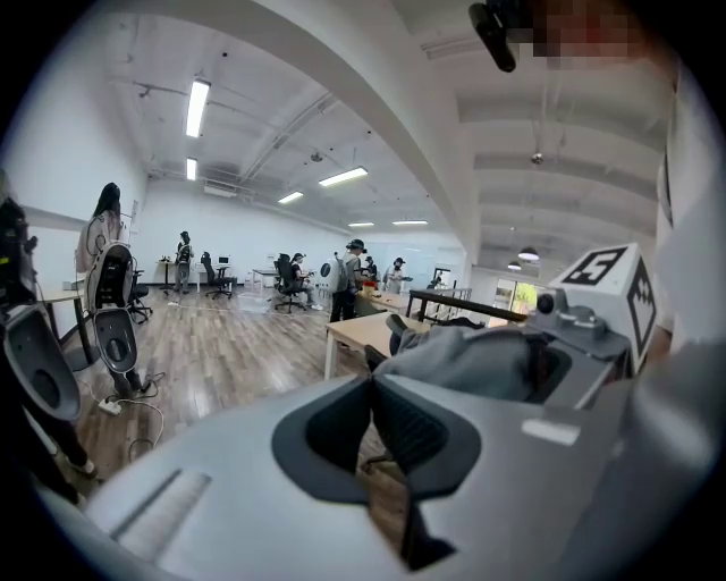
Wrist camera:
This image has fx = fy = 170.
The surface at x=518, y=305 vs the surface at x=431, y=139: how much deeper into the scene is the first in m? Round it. approx. 3.2 m
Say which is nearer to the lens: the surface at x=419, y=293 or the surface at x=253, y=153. the surface at x=419, y=293
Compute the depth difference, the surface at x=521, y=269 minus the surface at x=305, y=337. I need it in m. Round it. approx. 1.9 m
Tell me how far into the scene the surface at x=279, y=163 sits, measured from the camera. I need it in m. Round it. approx. 3.5 m
